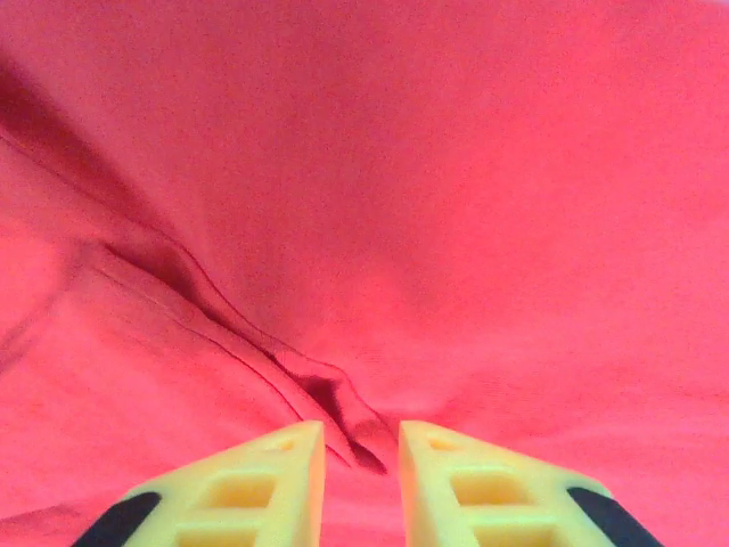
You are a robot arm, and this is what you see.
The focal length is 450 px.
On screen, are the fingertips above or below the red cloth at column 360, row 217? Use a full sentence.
The fingertips appear below the red cloth at column 360, row 217 in the 2D image.
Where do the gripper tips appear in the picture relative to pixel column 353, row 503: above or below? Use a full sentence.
The gripper tips appear above pixel column 353, row 503 in the picture.
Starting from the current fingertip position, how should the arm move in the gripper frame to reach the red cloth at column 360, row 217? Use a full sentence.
The fingertips need to go 0.0 cm left, 4.0 cm up and 2.9 cm forward.
